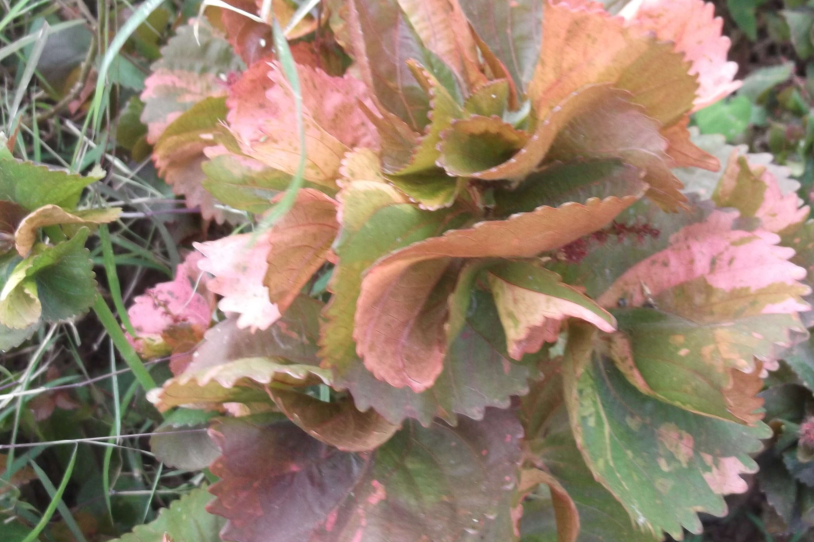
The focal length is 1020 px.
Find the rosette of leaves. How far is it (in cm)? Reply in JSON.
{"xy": [15, 250], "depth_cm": 44.3}
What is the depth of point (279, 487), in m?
0.405
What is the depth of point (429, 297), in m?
0.381
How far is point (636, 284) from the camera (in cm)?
41.8
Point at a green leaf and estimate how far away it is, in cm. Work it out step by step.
Pixel: (357, 491)
Endpoints: (211, 508), (517, 471)
Span in pixels = sqrt((517 - 211)^2 + (508 - 471)^2) = 308 px
Physical span ≈ 12.0 cm
Depth = focal length * physical span / span in pixels = 1020 * 12.0 / 308 = 39.7 cm
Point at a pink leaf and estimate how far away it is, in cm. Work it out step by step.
Pixel: (712, 273)
Endpoints: (611, 286), (805, 271)
Span in pixels = sqrt((805 - 611)^2 + (286 - 271)^2) = 195 px
Physical span ≈ 7.8 cm
Depth = focal length * physical span / span in pixels = 1020 * 7.8 / 195 = 40.8 cm
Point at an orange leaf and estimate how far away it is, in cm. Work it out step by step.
Pixel: (426, 265)
Endpoints: (357, 347), (635, 196)
Span in pixels = sqrt((635 - 357)^2 + (347 - 196)^2) = 316 px
Physical span ≈ 11.2 cm
Depth = focal length * physical span / span in pixels = 1020 * 11.2 / 316 = 36.2 cm
